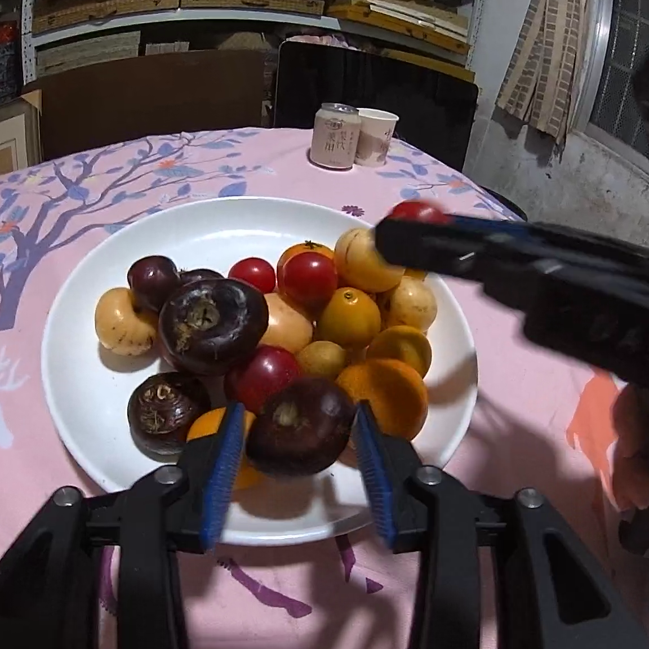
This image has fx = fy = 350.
### If the camera moved only as far as the dark purple fruit at <301, 430> is away, would it still fall short of the paper cup?
Yes.

### If a grayscale depth render shows close things white and distant things black, which would be whiter, the paper cup or the dark purple fruit at <301, 430>?
The dark purple fruit.

### Suppose the wrist-camera picture is spun 180 degrees. Of the paper cup or the dark purple fruit at <301, 430>, which ends up closer to the image's bottom?
The paper cup.

### If you ran np.flipud on the photo, which side would the white plate at <88, 385> appear on, left or right?
Left.

